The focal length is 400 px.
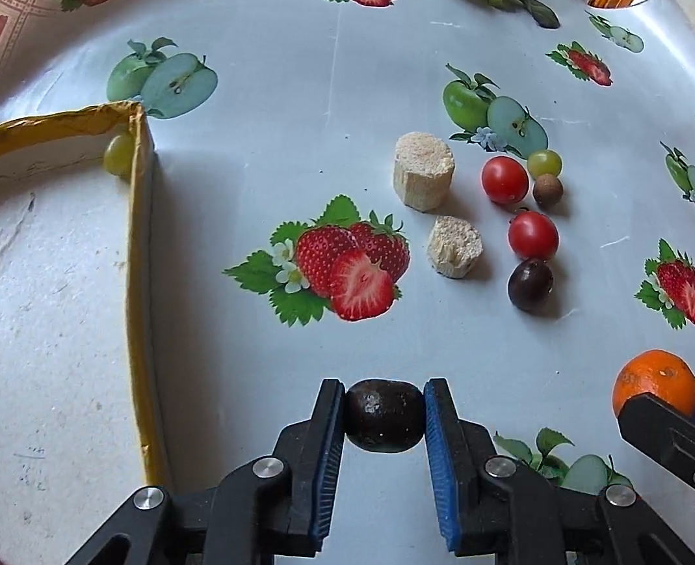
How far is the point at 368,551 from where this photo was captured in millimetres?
143

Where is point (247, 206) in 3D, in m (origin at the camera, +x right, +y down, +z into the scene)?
(-0.056, -0.042, 0.215)

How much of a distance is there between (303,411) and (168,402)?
62mm

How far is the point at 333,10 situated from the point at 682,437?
35.2 centimetres

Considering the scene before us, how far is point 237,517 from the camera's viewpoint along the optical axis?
0.209ft

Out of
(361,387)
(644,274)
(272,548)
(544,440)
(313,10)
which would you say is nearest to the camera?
(272,548)

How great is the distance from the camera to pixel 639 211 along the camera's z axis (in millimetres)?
258

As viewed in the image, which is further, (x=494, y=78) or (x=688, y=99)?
(x=688, y=99)

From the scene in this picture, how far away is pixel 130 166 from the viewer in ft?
0.660

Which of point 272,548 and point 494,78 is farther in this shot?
point 494,78

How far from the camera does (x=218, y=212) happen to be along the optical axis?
0.691 ft

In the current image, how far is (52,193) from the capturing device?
19.7 centimetres

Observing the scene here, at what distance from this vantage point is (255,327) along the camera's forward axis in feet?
0.610

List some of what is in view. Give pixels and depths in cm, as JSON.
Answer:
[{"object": "green grape", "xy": [118, 154], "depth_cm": 19.5}, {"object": "dark plum", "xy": [530, 284], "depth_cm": 19.4}, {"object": "small dark round fruit", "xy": [385, 416], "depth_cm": 10.9}, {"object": "yellow-rimmed white foam tray", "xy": [140, 278], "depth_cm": 16.2}, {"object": "fruit-print tablecloth", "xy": [299, 24], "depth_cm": 26.5}]

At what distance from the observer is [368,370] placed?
0.602ft

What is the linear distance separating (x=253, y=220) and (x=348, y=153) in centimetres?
7.4

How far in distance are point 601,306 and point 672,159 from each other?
247mm

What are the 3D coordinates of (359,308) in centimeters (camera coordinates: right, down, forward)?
(0.6, 1.3, 19.7)
